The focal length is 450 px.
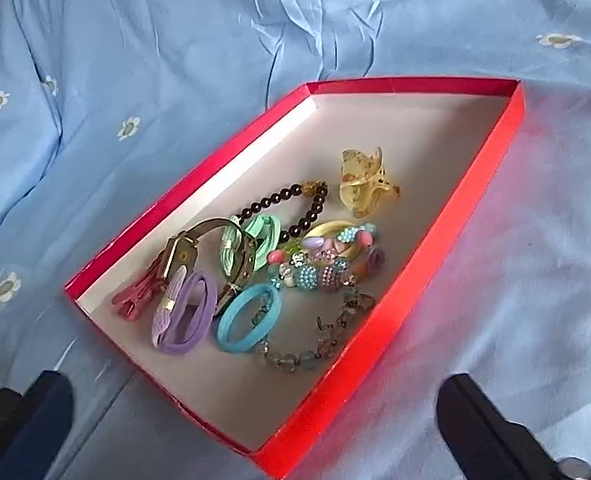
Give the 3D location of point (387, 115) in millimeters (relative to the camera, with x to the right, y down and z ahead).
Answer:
(76, -100, 347)

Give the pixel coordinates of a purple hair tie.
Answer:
(187,315)

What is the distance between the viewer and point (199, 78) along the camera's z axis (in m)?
0.569

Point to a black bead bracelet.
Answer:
(286, 203)

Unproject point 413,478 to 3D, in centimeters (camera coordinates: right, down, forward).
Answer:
(4.2, 8.1, 13.4)

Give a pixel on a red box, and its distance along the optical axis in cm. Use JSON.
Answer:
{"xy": [452, 213], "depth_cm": 20.5}

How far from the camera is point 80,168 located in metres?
0.627

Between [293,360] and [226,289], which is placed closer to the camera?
[293,360]

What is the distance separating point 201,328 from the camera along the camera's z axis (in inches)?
8.99

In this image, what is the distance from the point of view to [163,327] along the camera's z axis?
0.222 meters

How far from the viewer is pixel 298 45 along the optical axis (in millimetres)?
501

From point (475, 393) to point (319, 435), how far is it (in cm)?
8.5

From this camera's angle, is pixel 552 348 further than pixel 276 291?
No

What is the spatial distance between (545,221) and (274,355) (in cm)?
15.1

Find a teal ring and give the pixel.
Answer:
(248, 319)

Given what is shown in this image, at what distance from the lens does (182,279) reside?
0.236 m

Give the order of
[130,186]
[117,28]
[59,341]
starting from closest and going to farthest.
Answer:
1. [59,341]
2. [130,186]
3. [117,28]

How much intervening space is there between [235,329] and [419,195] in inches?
5.17

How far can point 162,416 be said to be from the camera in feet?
0.656

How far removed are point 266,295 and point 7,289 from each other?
0.376 m

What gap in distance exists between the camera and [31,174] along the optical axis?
2.286ft
